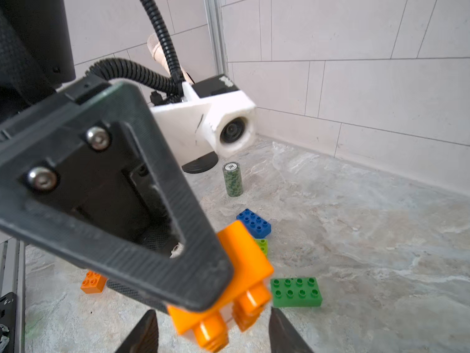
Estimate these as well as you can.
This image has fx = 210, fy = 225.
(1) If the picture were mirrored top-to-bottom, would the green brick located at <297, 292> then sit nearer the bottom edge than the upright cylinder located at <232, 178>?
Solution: no
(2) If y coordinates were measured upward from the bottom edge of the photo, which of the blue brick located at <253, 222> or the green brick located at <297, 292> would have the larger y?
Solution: the blue brick
